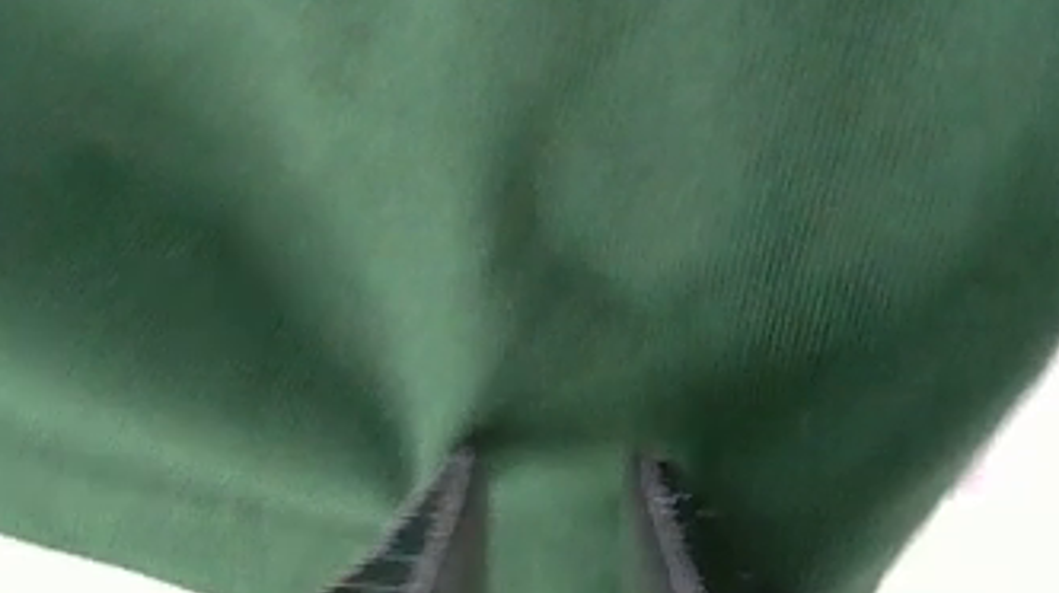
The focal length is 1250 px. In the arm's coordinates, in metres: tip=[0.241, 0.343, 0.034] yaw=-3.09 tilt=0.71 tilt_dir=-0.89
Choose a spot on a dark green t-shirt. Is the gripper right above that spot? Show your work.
Dark green t-shirt: at (317, 14)
Where the gripper would land: (556, 485)
Gap right in the image ≈ -0.027 m
Gap up in the image ≈ 0.054 m
Image right, in the arm's axes = (cos(yaw), sin(yaw)) = (cos(-3.09), sin(-3.09)) = (-0.999, -0.052)
Image up, in the arm's axes = (-sin(yaw), cos(yaw)) = (0.052, -0.999)
Move = gap right × image right + gap up × image up = -0.027 × (-0.999, -0.052) + 0.054 × (0.052, -0.999) = (0.030, -0.053) m
Goal = tip + move = (0.241, 0.343) + (0.030, -0.053) = (0.271, 0.290) m
Distance to move = √(0.030² + (-0.053)²) = 0.061 m
Lined up (within 0.02 m)? 0.061 ≥ 0.02, so no
